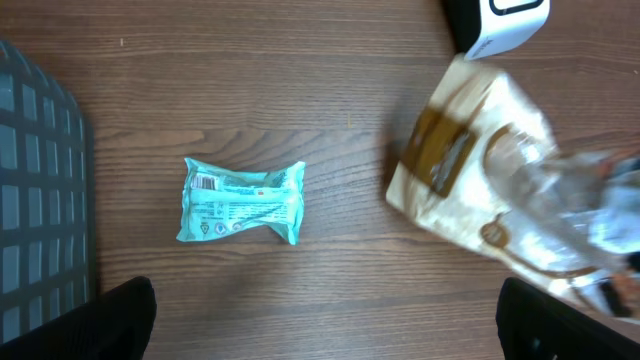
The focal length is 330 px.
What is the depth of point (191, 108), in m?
0.35
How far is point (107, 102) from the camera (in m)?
0.34
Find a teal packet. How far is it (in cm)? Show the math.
Position in the image: (240, 200)
Edge pixels: (182, 199), (303, 203)
Size in pixels = √((303 - 182)² + (203 - 199)²) = 121 px
Physical size ≈ 12.3 cm
Depth = focal length · physical size / size in pixels = 330 · 12.3 / 121 = 33.5 cm
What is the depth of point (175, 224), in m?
0.34
